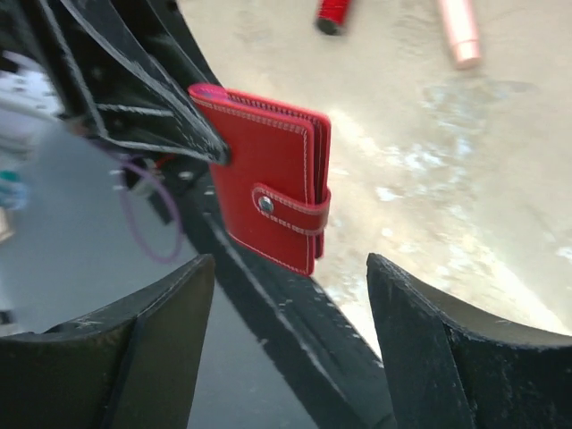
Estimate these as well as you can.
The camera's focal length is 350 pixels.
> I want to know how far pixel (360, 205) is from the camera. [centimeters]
44.5 cm
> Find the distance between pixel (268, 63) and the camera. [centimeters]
52.6 cm
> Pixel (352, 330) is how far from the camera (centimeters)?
42.7 cm
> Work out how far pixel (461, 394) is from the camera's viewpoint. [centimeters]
6.6 cm
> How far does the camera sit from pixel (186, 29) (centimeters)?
18.9 cm
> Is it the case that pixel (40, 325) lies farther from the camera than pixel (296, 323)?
Yes
